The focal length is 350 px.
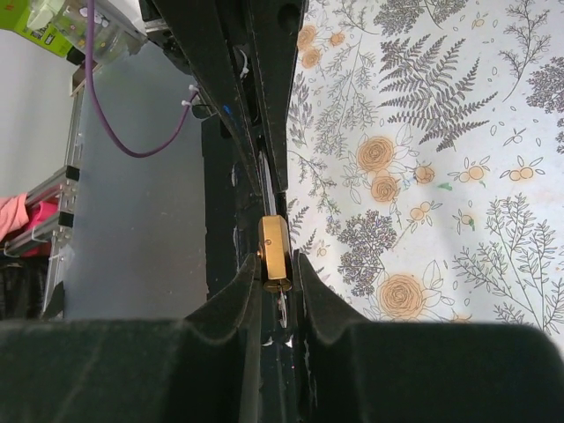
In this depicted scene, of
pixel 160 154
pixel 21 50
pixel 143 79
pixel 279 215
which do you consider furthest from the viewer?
pixel 21 50

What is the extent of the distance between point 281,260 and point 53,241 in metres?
0.758

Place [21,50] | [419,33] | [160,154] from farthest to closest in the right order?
[21,50], [160,154], [419,33]

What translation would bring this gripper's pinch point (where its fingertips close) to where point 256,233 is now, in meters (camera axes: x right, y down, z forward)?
(-0.030, 0.004, 0.274)

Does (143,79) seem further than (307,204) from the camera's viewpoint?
Yes

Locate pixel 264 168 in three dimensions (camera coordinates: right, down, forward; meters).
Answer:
(-0.008, -0.021, 0.156)

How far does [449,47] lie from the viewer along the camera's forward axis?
34.5cm

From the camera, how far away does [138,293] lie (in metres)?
0.525

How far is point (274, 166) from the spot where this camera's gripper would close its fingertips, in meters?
0.042

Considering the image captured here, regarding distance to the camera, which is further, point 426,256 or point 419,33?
point 419,33

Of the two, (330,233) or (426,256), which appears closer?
(426,256)

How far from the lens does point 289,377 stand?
1.158ft

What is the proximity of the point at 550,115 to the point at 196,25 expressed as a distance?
300mm

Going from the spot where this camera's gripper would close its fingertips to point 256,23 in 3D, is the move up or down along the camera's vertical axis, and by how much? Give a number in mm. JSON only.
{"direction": "up", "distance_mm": 84}

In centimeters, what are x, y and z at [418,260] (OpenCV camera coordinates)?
(12.2, 4.0, 31.0)

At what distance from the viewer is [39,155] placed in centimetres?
204.4

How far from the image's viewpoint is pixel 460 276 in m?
0.288

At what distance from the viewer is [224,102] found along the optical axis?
0.441 ft

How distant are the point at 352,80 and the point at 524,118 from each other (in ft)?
0.597

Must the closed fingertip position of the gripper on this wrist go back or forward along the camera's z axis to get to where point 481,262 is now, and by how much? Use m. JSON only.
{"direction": "forward", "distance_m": 0.133}

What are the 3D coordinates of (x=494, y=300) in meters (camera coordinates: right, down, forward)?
(0.168, 0.067, 0.270)

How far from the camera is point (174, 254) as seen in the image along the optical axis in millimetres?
500

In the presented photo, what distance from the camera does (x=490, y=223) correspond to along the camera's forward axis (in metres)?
0.286

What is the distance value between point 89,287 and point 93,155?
290 mm

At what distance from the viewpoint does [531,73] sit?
0.975ft

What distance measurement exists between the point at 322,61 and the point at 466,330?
0.452 m

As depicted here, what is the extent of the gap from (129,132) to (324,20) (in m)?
0.423
